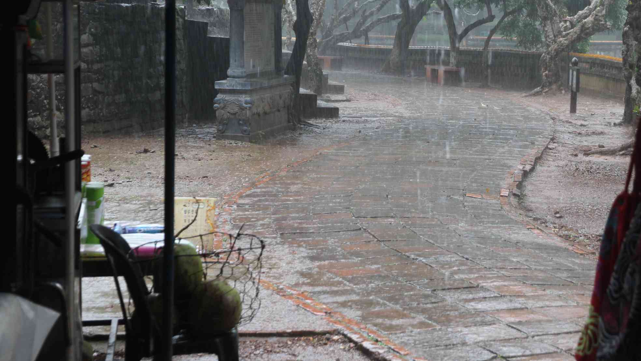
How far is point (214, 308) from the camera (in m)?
3.182
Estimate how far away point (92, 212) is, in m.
3.746
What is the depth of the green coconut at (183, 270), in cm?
323.0
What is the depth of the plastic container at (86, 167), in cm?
391.8
